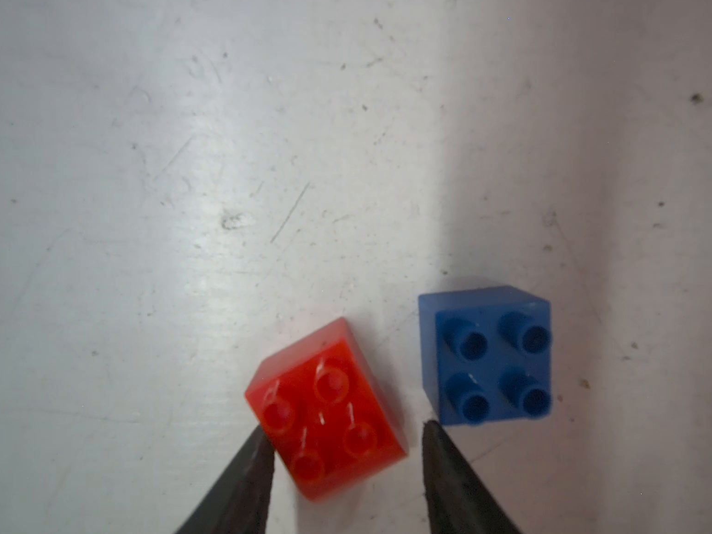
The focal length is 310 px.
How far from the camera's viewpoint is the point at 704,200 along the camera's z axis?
0.105 meters

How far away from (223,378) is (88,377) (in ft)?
0.149

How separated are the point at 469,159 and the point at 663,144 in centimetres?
6.4

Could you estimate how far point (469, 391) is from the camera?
3.30 inches

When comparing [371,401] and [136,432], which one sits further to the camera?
[136,432]

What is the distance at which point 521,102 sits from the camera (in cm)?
9.8

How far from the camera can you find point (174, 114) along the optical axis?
9.3cm

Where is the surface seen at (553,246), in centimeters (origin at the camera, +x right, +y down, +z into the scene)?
(6.7, -0.7, 10.5)

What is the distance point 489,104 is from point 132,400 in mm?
150

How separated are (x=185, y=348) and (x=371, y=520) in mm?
90

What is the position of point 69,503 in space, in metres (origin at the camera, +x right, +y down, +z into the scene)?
(-0.103, 0.079, 0.110)

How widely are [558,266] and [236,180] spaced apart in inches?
4.32

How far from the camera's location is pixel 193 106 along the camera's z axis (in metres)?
0.093

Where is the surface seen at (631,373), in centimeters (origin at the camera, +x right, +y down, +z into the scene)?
(9.9, 3.5, 11.3)

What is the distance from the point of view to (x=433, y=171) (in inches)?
3.92

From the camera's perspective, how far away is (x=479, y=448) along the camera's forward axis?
0.114m

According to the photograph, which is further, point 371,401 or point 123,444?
point 123,444

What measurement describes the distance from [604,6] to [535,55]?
2.4 cm

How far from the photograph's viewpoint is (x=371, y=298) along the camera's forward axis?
0.105m

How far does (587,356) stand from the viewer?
11.1 centimetres
